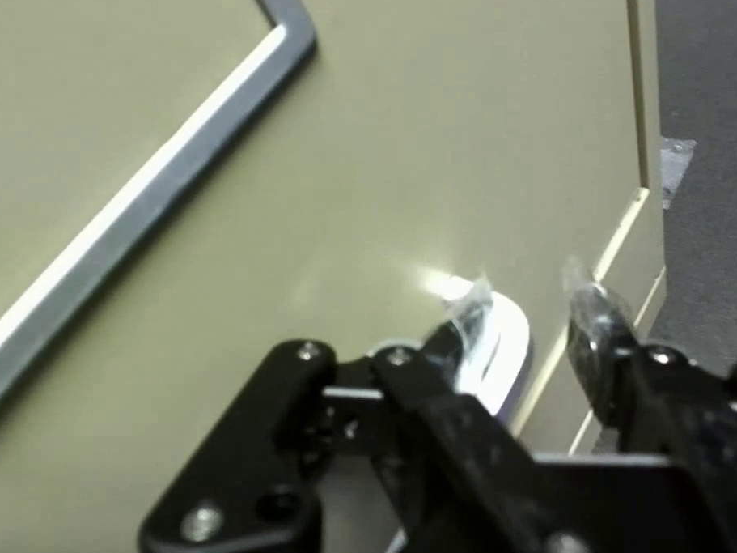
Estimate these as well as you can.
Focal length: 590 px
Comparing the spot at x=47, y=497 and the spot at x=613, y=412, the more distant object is the spot at x=613, y=412.
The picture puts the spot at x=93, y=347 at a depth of 10.5 cm.
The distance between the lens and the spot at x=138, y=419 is 11.4 cm.
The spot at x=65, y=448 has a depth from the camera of 10.6 cm.
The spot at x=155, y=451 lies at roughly 11.7 cm from the camera.
